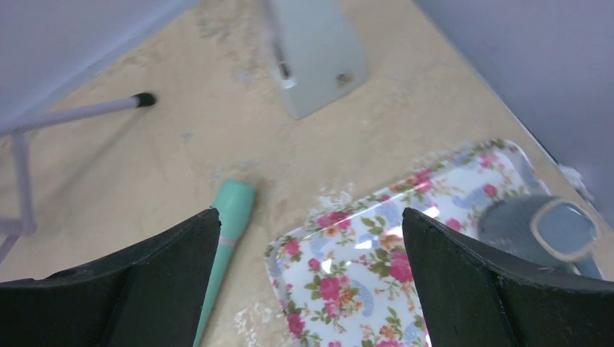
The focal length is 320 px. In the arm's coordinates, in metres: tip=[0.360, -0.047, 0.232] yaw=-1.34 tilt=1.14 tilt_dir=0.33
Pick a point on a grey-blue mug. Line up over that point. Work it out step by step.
Grey-blue mug: at (538, 227)
Spot straight below the gripper: (353, 259)
Offset right in the picture ≈ 0.148 m
Offset up in the picture ≈ 0.014 m
Picture right, in the arm's axes = (cos(yaw), sin(yaw)) = (cos(-1.34), sin(-1.34)) = (0.229, -0.973)
Picture up, in the arm's axes = (-sin(yaw), cos(yaw)) = (0.973, 0.229)
Move = offset right · picture right + offset up · picture up = 0.148 · (0.229, -0.973) + 0.014 · (0.973, 0.229) = (0.048, -0.141) m
New position = tip + move = (0.360, -0.047) + (0.048, -0.141) = (0.408, -0.188) m
Length of the move = √(0.048² + (-0.141)²) = 0.149 m
Lined up before moving (within 0.02 m)? 0.149 ≥ 0.02, so no
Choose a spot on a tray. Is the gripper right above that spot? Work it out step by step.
Tray: at (337, 264)
Spot straight below the gripper: (353, 259)
Offset right in the picture ≈ -0.019 m
Offset up in the picture ≈ -0.005 m
Picture right, in the arm's axes = (cos(yaw), sin(yaw)) = (cos(-1.34), sin(-1.34)) = (0.229, -0.973)
Picture up, in the arm's axes = (-sin(yaw), cos(yaw)) = (0.973, 0.229)
Move = offset right · picture right + offset up · picture up = -0.019 · (0.229, -0.973) + (-0.005) · (0.973, 0.229) = (-0.009, 0.017) m
New position = tip + move = (0.360, -0.047) + (-0.009, 0.017) = (0.351, -0.030) m
Length of the move = √((-0.009)² + 0.017²) = 0.019 m
Lined up (within 0.02 m)? 0.019 < 0.02, so yes
